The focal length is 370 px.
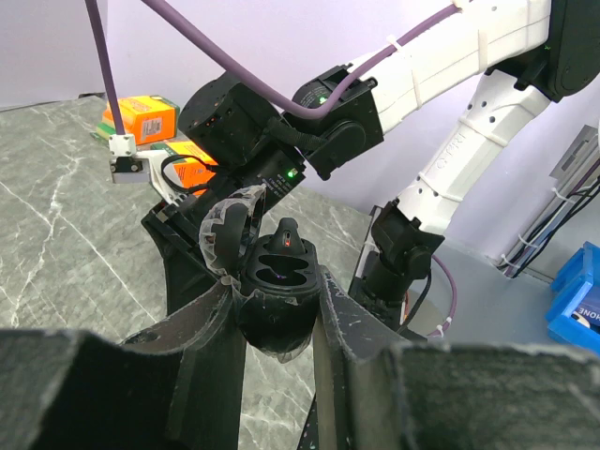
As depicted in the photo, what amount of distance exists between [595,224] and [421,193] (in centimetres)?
50.4

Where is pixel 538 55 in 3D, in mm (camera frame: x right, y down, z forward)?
(229, -164, 346)

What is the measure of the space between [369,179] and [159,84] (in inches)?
20.87

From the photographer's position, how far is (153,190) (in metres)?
0.62

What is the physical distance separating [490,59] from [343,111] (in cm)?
15.3

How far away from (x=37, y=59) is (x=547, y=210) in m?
1.04

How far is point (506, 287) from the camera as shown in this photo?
0.70 m

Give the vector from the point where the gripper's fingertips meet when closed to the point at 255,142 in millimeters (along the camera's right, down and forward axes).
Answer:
(-29, -87, 149)

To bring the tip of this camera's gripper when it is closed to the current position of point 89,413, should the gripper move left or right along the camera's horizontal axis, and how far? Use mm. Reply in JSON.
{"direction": "left", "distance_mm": 16}

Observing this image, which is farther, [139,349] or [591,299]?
[591,299]

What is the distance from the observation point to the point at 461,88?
65.7 cm

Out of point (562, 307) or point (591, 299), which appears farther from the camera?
point (591, 299)

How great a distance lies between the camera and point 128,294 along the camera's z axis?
0.43 m

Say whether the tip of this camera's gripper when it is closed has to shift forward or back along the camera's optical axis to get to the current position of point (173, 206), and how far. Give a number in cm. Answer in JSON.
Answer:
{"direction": "forward", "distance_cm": 17.5}

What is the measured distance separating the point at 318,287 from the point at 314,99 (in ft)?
0.79

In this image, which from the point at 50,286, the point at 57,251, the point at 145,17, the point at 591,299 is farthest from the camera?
the point at 145,17

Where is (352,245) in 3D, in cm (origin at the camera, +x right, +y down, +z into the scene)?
(9.7, 3.2, 66.8)

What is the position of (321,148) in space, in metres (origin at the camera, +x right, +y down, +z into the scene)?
(0.019, -0.066, 0.307)

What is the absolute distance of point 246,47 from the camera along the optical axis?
745 mm

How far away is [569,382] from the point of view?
0.104 feet

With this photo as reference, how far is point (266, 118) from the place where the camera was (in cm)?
29.4

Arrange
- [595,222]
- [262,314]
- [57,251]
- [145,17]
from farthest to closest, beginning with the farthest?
[145,17] > [595,222] > [57,251] > [262,314]

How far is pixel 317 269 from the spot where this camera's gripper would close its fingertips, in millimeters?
27

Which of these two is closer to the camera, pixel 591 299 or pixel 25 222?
pixel 25 222

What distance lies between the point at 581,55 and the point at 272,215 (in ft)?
1.56

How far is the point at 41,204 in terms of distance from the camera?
0.51 m

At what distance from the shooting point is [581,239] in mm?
736
